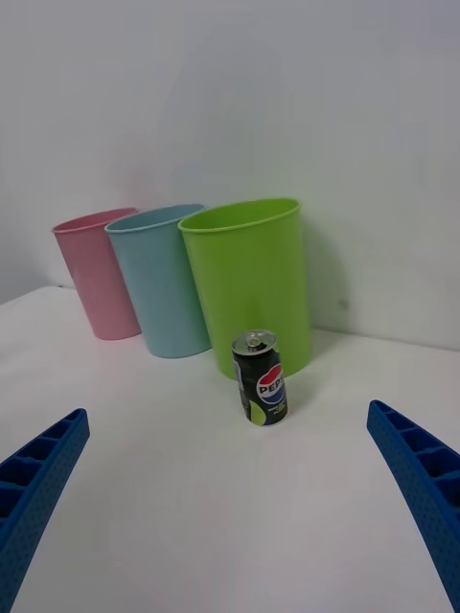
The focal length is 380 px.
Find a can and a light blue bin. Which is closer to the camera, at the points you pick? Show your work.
Can: at (261, 378), depth ~ 41.3 cm
Light blue bin: at (165, 281), depth ~ 56.8 cm
Depths: 41.3 < 56.8
Answer: can
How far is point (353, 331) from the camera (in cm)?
59.0
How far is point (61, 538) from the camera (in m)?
0.36
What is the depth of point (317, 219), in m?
0.54
